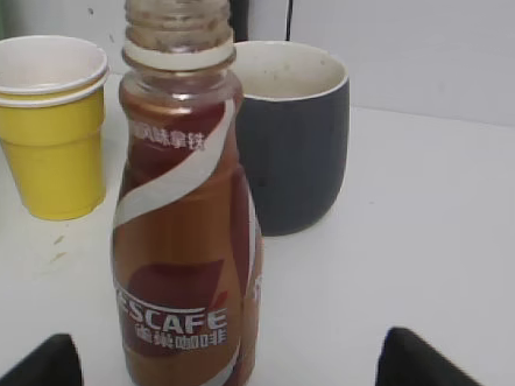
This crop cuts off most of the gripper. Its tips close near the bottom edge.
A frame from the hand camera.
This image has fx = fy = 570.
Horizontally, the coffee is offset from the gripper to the left.
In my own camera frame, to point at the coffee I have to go up.
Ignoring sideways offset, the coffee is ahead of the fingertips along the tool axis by 0.06m.
